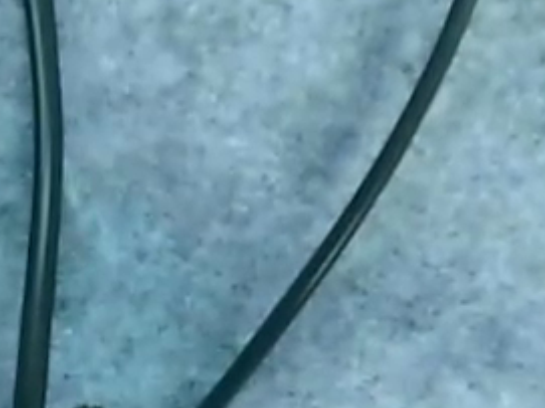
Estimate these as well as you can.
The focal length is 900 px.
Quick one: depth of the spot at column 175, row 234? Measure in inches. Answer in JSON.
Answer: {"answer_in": 5.5}
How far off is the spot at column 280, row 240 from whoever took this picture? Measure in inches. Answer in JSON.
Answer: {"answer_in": 5.6}
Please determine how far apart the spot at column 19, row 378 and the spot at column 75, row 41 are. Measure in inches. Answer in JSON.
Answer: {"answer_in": 2.1}
